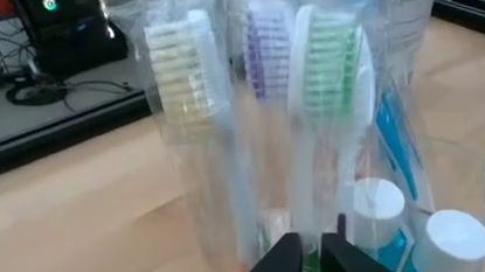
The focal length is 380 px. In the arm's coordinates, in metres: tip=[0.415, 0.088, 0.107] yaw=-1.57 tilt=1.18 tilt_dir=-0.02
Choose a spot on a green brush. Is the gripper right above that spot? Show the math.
Green brush: at (328, 53)
Going straight down, the gripper lands at: (309, 245)
Gap right in the image ≈ 0.002 m
Gap up in the image ≈ 0.027 m
Image right, in the arm's axes = (cos(yaw), sin(yaw)) = (cos(-1.57), sin(-1.57)) = (0.001, -1.000)
Image up, in the arm's axes = (-sin(yaw), cos(yaw)) = (1.000, 0.001)
Move = gap right * image right + gap up * image up = 0.002 * (0.001, -1.000) + 0.027 * (1.000, 0.001) = (0.027, -0.002) m
Target = tip + move = (0.415, 0.088) + (0.027, -0.002) = (0.442, 0.086) m
Distance to move = sqrt(0.027^2 + (-0.002)^2) = 0.027 m
Lined up (within 0.02 m)? 0.027 >= 0.02, so no
